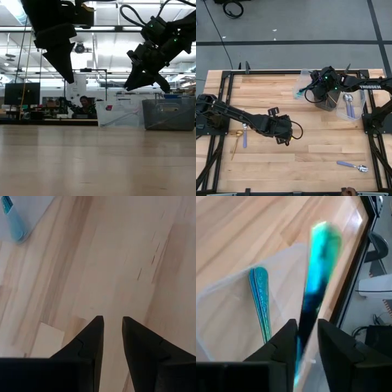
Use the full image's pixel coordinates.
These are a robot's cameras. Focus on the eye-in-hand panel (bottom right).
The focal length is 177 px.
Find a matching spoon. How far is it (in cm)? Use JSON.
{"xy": [260, 294], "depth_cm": 21.0}
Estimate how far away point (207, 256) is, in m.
0.191
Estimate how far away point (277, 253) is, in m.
0.262
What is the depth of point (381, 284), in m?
2.006
